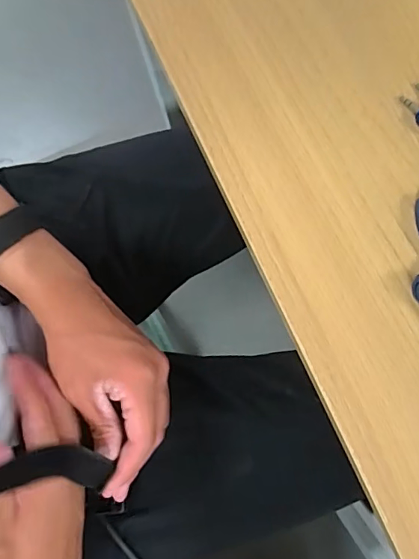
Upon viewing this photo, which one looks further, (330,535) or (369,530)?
(330,535)

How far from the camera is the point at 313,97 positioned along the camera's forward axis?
26.2 cm

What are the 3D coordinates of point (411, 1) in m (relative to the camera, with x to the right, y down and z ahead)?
(0.123, -0.170, 0.271)

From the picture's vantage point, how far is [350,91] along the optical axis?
26.1 cm

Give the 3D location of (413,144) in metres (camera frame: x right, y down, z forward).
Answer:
(0.115, -0.076, 0.254)

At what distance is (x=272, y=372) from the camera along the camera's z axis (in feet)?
1.422

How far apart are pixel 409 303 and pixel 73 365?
219 mm

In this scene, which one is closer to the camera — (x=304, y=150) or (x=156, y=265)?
(x=304, y=150)

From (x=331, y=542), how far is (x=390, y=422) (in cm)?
87.9

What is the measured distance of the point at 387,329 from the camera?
0.783 ft

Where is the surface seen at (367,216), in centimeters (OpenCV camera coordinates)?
(8.7, -3.4, 25.0)

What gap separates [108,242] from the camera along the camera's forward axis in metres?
0.421

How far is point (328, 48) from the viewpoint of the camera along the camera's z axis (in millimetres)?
267

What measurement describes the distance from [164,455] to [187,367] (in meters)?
0.085

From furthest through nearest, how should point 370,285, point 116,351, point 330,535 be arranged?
1. point 330,535
2. point 116,351
3. point 370,285

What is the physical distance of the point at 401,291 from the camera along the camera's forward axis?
241 mm

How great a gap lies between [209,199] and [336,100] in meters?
0.203

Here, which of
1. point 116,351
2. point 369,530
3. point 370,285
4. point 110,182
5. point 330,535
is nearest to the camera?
point 370,285

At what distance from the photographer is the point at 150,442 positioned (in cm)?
32.8

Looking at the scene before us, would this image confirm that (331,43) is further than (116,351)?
No

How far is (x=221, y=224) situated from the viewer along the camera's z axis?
453 mm

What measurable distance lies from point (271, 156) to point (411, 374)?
13.7 centimetres

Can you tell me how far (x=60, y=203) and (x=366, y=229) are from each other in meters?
0.274
